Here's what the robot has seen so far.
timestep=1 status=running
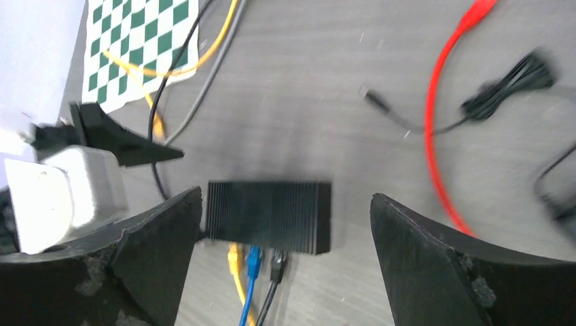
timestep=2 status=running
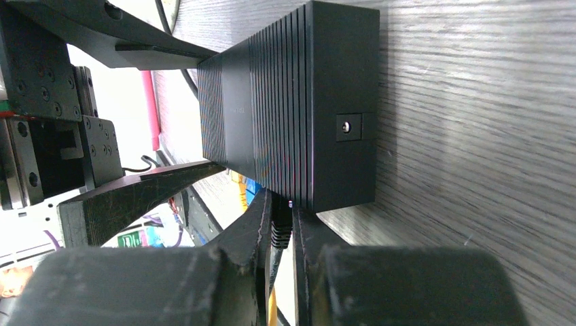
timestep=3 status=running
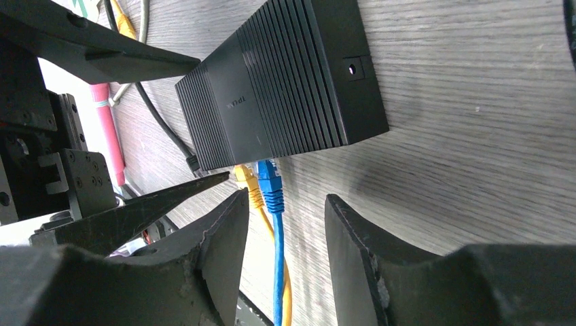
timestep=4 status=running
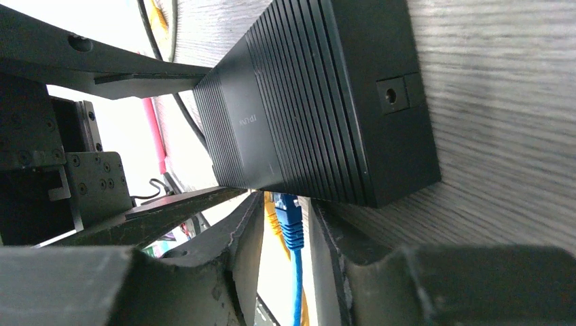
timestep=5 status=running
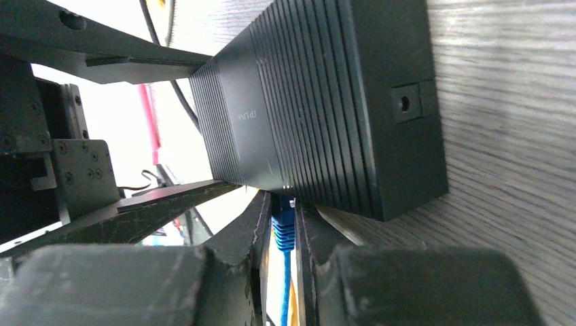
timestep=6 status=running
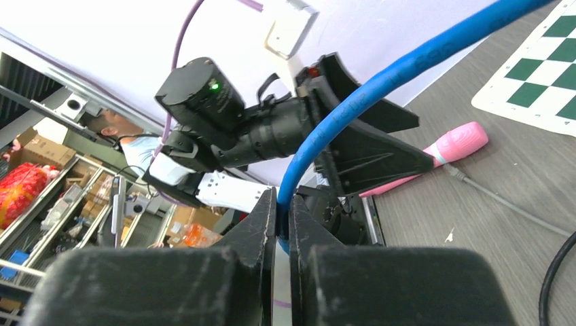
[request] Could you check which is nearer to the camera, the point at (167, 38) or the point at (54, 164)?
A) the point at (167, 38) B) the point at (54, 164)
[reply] A
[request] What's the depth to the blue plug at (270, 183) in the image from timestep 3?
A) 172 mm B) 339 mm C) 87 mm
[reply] A
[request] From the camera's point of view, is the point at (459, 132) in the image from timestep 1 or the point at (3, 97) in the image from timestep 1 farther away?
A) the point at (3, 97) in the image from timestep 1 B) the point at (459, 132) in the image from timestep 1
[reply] A
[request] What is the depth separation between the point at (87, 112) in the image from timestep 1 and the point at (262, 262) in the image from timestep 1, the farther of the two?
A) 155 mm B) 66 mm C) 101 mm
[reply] C
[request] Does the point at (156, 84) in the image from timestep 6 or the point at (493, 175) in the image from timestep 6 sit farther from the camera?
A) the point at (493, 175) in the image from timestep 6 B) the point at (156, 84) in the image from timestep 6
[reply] B
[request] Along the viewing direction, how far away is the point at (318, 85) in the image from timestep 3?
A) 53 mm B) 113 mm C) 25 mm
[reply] B
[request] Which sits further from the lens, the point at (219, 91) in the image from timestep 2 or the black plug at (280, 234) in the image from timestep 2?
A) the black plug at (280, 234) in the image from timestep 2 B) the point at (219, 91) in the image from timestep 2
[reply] B
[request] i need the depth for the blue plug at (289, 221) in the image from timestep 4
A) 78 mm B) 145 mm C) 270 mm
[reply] B
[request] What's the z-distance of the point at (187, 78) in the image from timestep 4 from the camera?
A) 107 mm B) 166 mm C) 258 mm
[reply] B
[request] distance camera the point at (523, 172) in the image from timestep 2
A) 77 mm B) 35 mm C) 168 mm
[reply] A
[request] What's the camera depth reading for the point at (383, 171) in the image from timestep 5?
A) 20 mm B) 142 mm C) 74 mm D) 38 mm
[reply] C
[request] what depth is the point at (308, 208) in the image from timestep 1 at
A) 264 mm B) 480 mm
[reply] A
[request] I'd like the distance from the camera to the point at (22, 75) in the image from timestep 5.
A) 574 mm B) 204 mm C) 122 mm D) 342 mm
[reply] C
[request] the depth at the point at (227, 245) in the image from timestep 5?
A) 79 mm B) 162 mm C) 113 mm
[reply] A
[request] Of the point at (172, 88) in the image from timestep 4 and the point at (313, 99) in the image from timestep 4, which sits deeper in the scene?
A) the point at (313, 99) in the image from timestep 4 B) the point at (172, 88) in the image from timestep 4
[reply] B
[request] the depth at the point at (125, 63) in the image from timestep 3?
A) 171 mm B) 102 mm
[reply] A
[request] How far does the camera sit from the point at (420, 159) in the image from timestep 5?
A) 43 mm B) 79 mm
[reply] B
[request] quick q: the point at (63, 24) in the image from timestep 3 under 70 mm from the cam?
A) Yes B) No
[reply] B
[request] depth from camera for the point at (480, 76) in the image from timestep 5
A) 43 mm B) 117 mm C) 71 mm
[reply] C
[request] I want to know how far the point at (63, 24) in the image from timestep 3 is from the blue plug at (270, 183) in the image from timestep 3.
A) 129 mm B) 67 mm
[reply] A
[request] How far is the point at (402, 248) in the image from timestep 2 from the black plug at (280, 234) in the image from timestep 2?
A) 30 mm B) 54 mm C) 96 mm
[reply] C
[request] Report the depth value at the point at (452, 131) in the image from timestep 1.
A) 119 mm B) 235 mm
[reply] B
